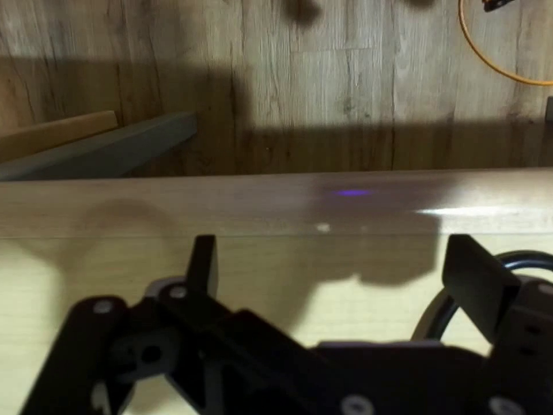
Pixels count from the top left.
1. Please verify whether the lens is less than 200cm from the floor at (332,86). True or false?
true
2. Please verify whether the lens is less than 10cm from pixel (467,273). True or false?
false
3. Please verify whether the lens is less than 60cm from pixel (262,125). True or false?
false
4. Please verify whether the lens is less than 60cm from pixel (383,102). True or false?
false
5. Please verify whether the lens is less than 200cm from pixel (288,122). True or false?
true
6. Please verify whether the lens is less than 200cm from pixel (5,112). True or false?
true
